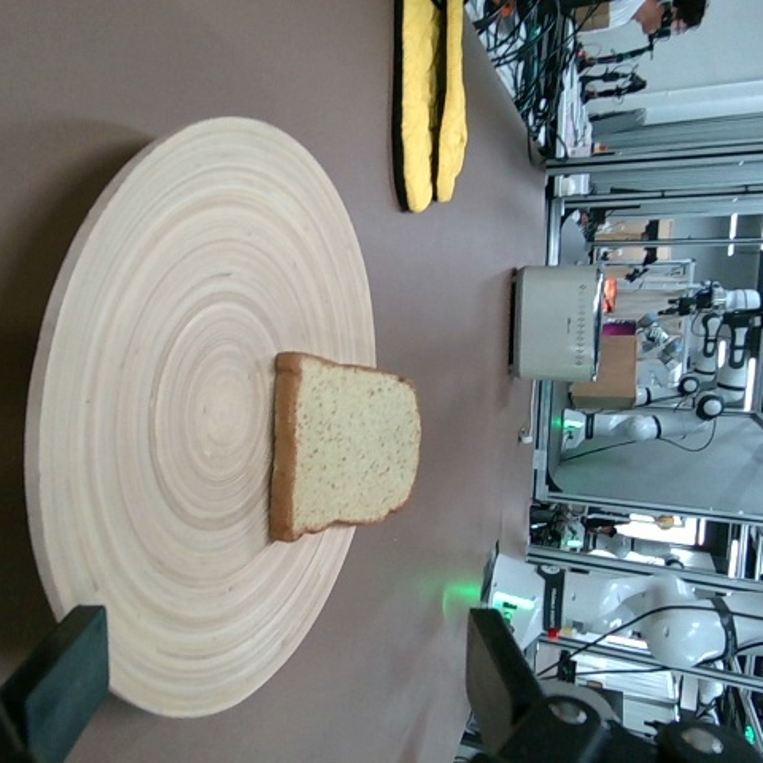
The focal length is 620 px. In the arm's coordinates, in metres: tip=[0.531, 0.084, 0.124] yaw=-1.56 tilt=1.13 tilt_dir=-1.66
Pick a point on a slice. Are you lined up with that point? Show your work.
Slice: pixel (344, 447)
Where the gripper would land if lowered straight down: (39, 557)
Gap right in the image: about 0.233 m
Gap up in the image: about -0.022 m, after correcting for the viewing angle (in raw pixels, the point is above the landing spot)
Image right, in the arm's axes = (cos(yaw), sin(yaw)) = (cos(-1.56), sin(-1.56)) = (0.011, -1.000)
Image up, in the arm's axes = (-sin(yaw), cos(yaw)) = (1.000, 0.011)
Move = gap right * image right + gap up * image up = 0.233 * (0.011, -1.000) + (-0.022) * (1.000, 0.011) = (-0.019, -0.233) m
Goal = tip + move = (0.531, 0.084) + (-0.019, -0.233) = (0.512, -0.149) m
Length of the move = sqrt((-0.019)^2 + (-0.233)^2) = 0.234 m
Lined up (within 0.02 m)? 0.234 >= 0.02, so no
